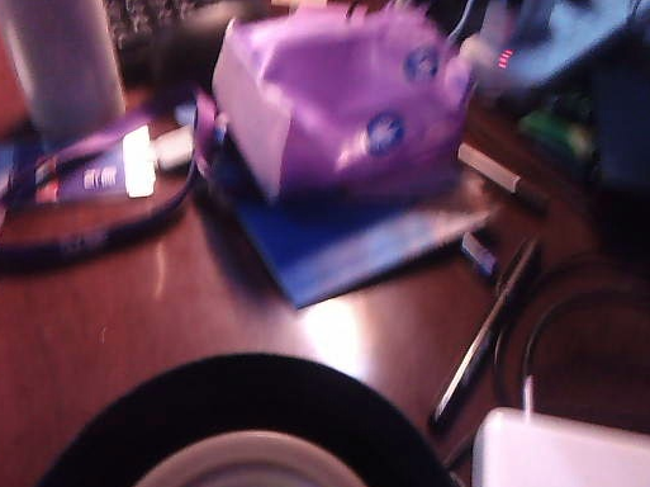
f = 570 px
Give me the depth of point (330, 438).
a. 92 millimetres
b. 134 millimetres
a. 92 millimetres
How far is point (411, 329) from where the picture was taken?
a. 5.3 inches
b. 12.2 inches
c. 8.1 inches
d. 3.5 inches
b. 12.2 inches
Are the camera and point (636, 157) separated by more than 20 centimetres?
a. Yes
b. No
a. Yes
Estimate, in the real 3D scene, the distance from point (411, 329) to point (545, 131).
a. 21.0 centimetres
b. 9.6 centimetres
a. 21.0 centimetres
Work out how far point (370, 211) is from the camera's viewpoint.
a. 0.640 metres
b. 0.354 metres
b. 0.354 metres
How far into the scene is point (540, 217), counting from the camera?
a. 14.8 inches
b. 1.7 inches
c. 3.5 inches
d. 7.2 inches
a. 14.8 inches
